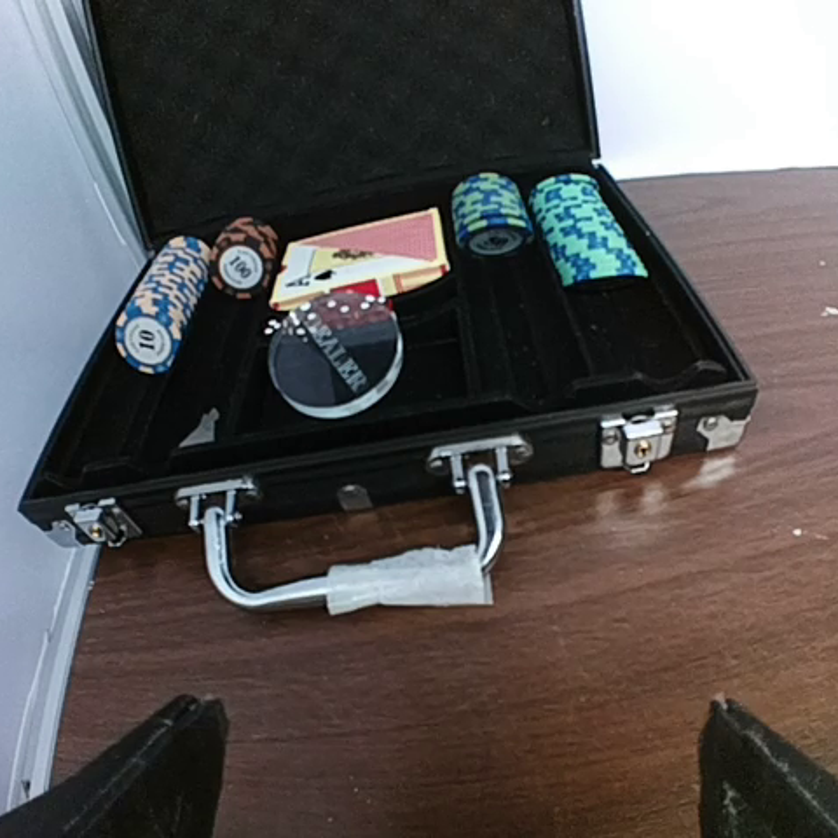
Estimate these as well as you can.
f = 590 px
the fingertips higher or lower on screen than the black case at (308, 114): lower
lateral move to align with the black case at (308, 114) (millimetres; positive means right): -88
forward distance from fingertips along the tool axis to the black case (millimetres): 292
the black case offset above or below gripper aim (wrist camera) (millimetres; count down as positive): -135
